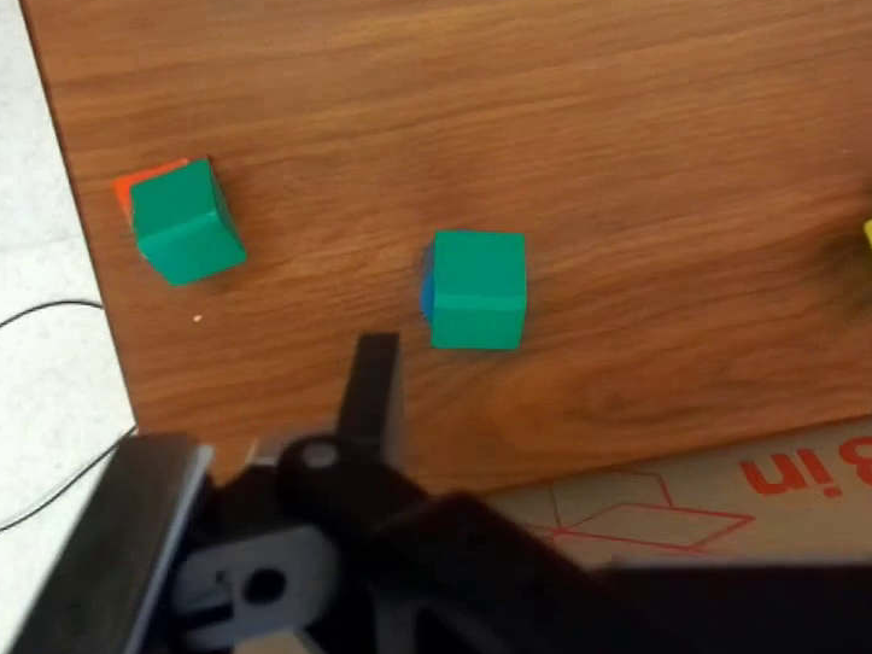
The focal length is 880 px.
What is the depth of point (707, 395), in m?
0.356
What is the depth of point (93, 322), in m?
1.043
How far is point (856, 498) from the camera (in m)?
0.310
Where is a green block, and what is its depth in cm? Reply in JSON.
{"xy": [182, 223], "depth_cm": 29.0}
